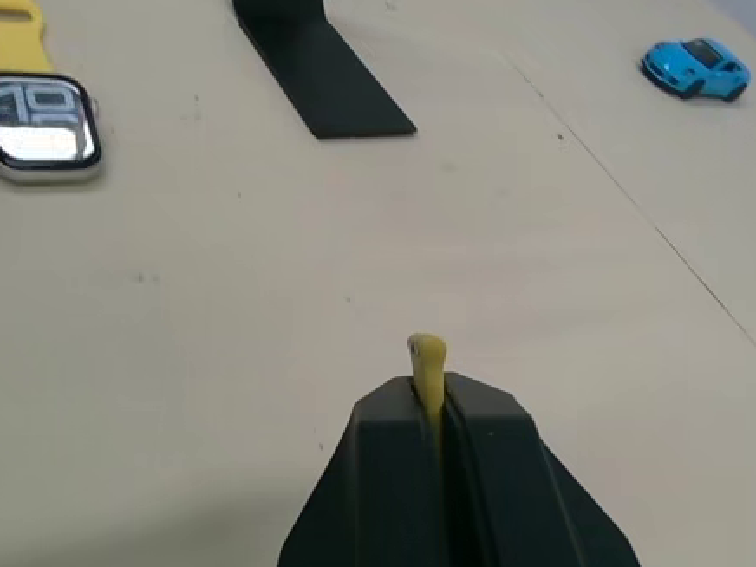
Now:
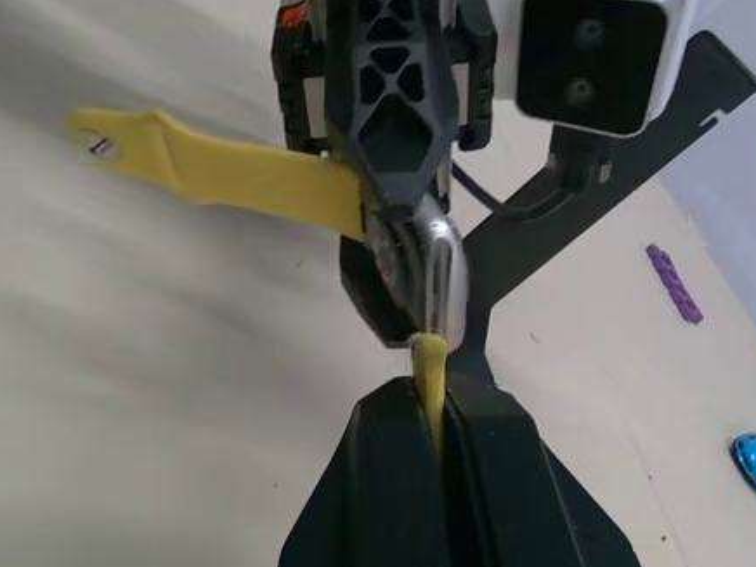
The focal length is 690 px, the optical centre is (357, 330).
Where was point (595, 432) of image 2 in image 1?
[472, 68]
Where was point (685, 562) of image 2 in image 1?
[587, 151]
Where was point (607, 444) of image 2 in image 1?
[487, 76]
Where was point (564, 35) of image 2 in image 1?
out of view
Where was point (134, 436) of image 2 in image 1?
out of view
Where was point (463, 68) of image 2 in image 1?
out of view
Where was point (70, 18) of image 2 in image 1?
out of view
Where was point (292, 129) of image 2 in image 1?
out of view
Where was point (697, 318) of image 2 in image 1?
out of view
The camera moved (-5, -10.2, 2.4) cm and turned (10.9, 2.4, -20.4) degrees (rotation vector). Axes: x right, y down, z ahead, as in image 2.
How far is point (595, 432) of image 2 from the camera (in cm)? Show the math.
Same point in image 1: (472, 68)
Lens distortion: small
With the camera's turn undone = (472, 68) rotated by (-10.9, -2.4, 20.4) degrees = (496, 256)
Shift in y = 256 − 432 = -176 px
Pixels from centre = 256 − 330 = -74 px
Depth = (focal length × move down − pixels from centre × move ahead) ÷ shift = (690 × (-10.2) − (-74) × 2.4) ÷ (-176) = (-7038 − (-177.6)) ÷ (-176) = -6860.4 ÷ (-176) = 39.0 cm
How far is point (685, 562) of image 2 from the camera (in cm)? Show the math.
Same point in image 1: (587, 151)
Lens distortion: small
With the camera's turn undone = (587, 151) rotated by (-10.9, -2.4, 20.4) degrees = (575, 367)
Shift in y = 367 − 562 = -195 px
Pixels from centre = 367 − 330 = 37 px
Depth = (focal length × move down − pixels from centre × move ahead) ÷ shift = (690 × (-10.2) − 37 × 2.4) ÷ (-195) = (-7038 − 88.8) ÷ (-195) = -7126.8 ÷ (-195) = 36.5 cm
